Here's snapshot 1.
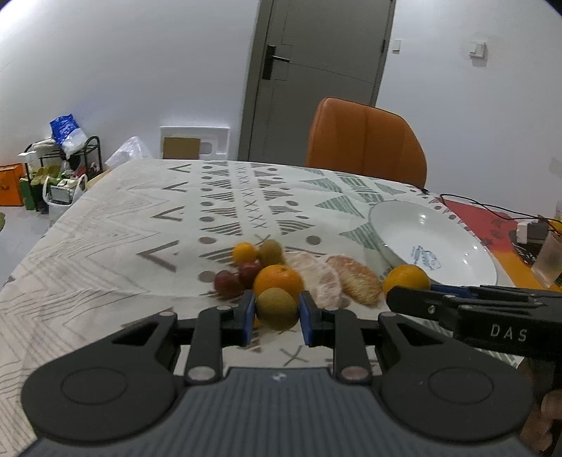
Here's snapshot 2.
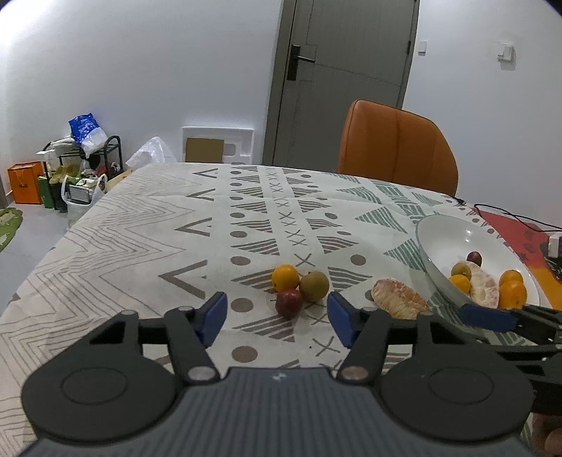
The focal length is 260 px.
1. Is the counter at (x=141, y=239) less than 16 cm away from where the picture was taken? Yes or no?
No.
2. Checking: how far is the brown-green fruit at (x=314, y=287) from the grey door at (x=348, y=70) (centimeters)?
I'd say 160.5 cm.
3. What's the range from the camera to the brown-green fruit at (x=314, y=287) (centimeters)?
The depth is 21.4 cm.
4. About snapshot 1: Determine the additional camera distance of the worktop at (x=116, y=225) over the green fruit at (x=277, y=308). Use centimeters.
About 14.4 cm further away.
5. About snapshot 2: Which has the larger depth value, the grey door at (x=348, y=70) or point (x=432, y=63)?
It's the grey door at (x=348, y=70).
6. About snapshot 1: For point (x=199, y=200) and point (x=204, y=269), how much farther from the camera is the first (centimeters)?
Depth difference is 10.9 cm.
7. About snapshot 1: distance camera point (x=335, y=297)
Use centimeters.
Maybe 22.4 cm.
